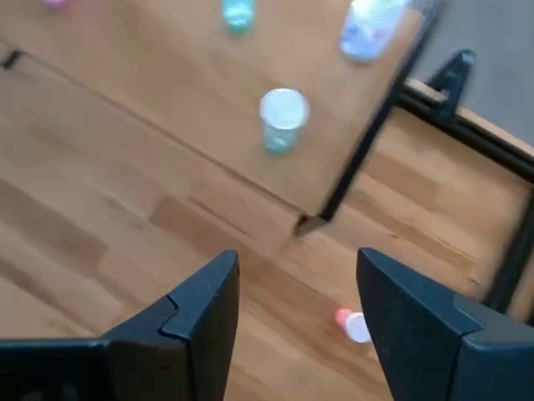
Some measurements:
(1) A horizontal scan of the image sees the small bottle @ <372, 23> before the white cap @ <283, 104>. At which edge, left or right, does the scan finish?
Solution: Left
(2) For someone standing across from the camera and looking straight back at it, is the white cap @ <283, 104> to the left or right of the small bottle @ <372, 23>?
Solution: Right
